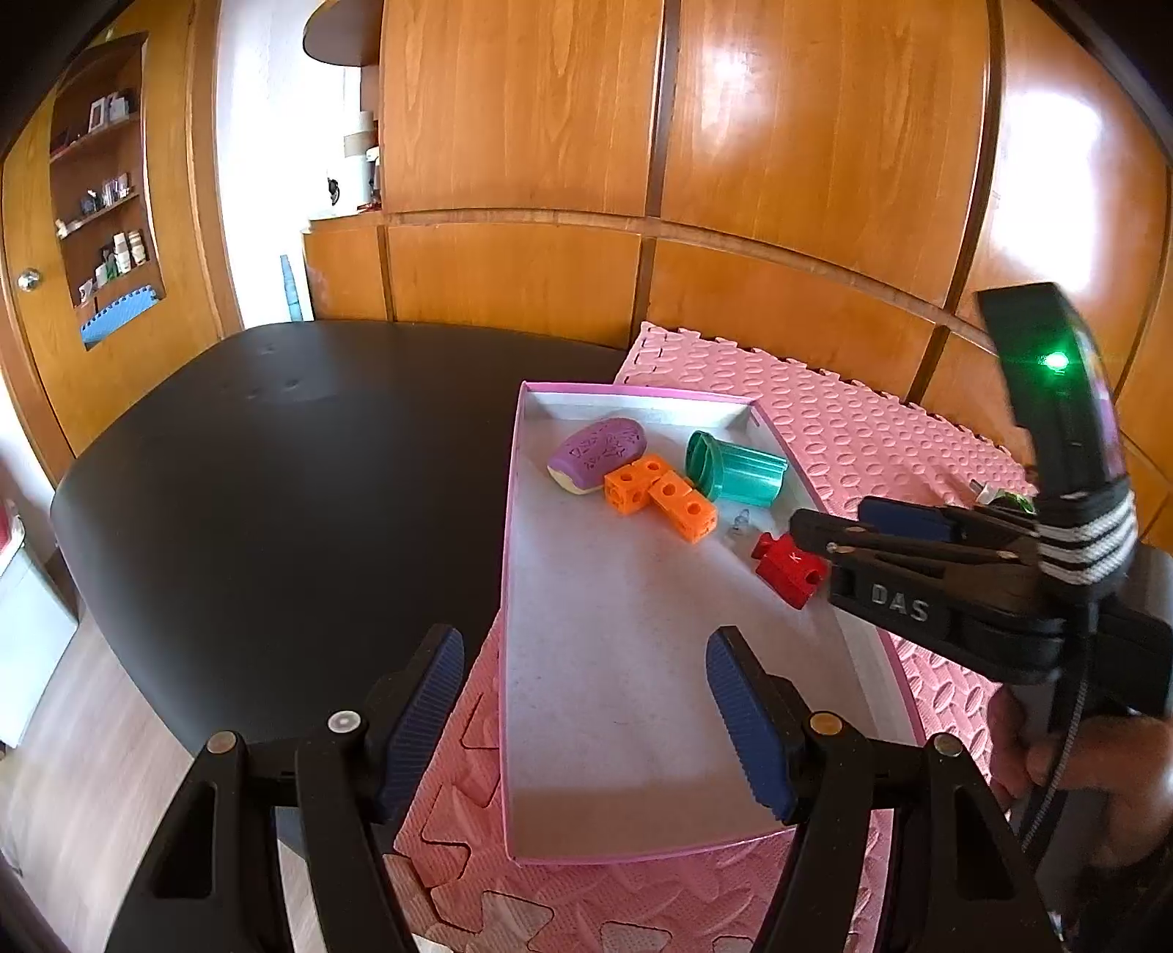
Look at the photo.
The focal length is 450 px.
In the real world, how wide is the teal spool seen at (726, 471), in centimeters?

3.4 cm

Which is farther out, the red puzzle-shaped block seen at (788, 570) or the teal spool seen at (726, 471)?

The teal spool

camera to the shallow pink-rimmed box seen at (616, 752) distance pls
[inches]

6.7 in

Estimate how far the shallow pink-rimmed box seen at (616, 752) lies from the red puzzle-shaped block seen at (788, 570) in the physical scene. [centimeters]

13.3 cm

